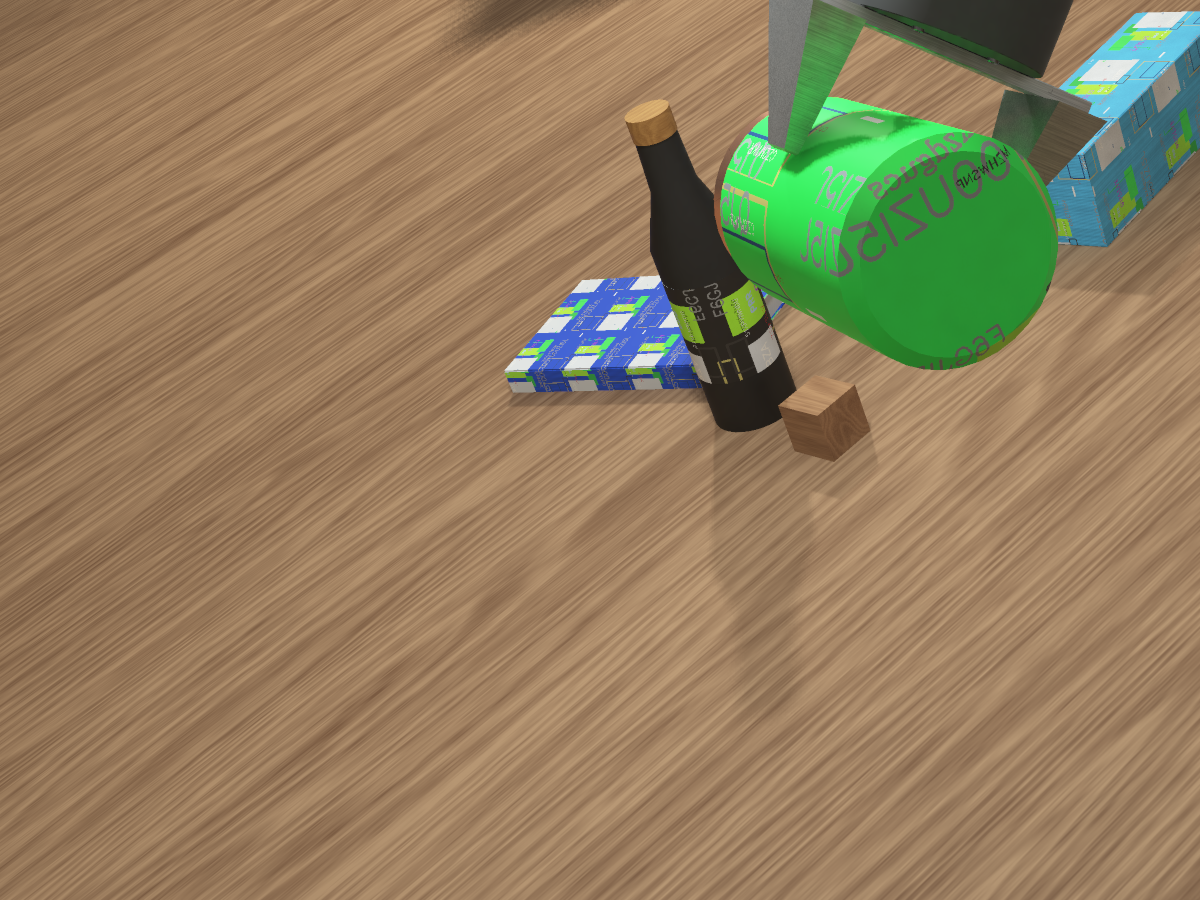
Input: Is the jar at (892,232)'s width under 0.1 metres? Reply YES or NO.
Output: YES
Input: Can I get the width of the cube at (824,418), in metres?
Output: roughly 0.05 metres
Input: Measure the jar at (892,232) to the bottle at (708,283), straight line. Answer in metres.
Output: roughly 0.65 metres
